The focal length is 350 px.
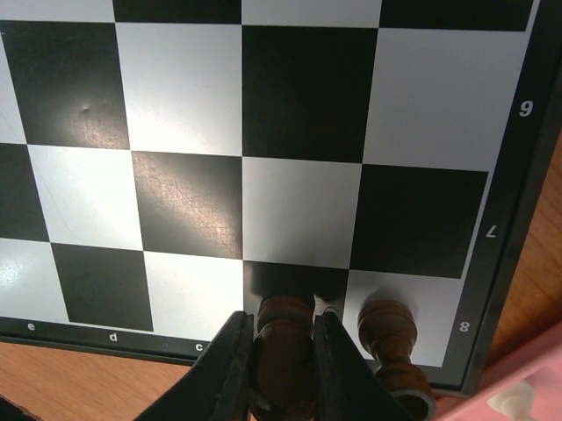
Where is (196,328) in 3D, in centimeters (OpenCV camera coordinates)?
(-2.9, 4.0, 11.5)

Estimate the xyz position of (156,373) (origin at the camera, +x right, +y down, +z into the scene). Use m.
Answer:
(-0.054, 0.071, 0.148)

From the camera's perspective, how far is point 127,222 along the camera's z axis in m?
0.104

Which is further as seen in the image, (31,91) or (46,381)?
(46,381)

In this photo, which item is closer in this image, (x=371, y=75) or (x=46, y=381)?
(x=371, y=75)

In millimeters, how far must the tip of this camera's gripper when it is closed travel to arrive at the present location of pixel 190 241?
38

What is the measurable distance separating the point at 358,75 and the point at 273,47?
0.070ft

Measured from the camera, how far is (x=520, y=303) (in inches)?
4.52

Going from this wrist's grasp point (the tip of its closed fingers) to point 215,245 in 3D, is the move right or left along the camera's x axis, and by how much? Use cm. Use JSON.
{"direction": "left", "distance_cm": 2.1}

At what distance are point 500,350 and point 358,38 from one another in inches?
4.62

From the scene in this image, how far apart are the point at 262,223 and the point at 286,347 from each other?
0.035 m

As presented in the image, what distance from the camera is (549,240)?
0.347 feet

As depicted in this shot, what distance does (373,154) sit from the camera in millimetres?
88

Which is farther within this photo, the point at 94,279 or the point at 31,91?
the point at 94,279

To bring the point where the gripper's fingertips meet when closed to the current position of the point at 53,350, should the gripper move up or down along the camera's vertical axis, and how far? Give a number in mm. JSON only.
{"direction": "down", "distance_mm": 29}

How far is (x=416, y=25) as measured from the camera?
76 millimetres

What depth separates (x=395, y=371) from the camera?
0.266ft

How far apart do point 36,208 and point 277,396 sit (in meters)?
0.092

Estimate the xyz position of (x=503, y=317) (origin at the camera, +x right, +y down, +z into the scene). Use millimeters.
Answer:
(77, 37, 118)

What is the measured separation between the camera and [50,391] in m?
0.161

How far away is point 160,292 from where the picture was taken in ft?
0.366

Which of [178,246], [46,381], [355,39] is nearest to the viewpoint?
[355,39]

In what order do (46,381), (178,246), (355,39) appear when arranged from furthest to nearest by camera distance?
(46,381), (178,246), (355,39)

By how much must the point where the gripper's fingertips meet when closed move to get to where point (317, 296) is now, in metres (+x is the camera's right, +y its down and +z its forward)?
(0.010, -0.008, 0.010)

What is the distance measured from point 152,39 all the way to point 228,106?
24 millimetres

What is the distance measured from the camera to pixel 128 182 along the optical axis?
9.9 centimetres
